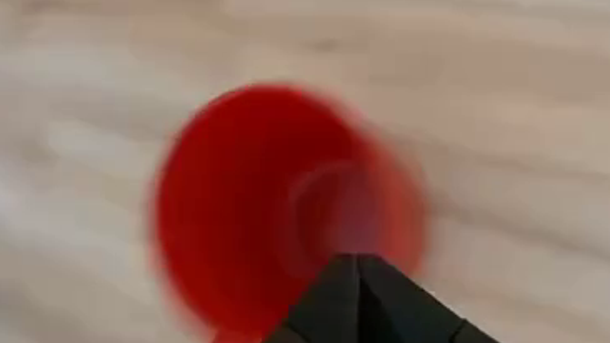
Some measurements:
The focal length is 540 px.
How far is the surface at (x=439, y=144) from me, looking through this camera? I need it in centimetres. 24.5 centimetres
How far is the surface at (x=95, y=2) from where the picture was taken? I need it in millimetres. 341 millimetres
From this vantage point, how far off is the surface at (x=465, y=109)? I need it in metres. 0.243 metres
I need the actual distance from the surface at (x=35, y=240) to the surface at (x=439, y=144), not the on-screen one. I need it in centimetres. 25.0 centimetres
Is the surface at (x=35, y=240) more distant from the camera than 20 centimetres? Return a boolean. true
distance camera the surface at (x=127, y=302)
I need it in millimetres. 300 millimetres
